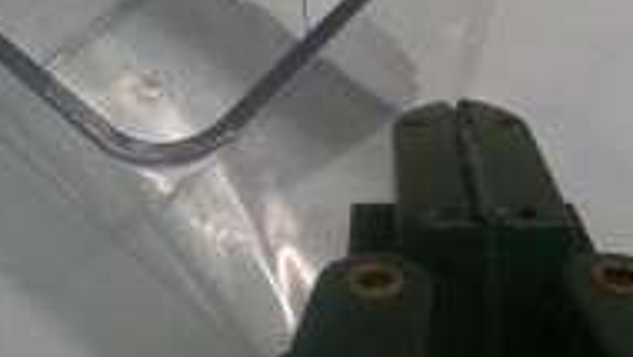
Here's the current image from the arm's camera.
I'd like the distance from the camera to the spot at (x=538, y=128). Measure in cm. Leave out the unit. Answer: 15.5
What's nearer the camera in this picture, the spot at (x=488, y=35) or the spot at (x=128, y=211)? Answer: spot at (x=128, y=211)
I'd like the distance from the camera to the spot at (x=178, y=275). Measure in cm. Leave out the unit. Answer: 13.2
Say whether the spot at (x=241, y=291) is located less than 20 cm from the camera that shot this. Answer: Yes
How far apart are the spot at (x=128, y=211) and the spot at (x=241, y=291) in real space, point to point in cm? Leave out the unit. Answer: 2.6
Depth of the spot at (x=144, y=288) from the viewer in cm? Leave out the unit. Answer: 14.1
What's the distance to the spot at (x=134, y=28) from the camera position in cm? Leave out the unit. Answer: 17.1
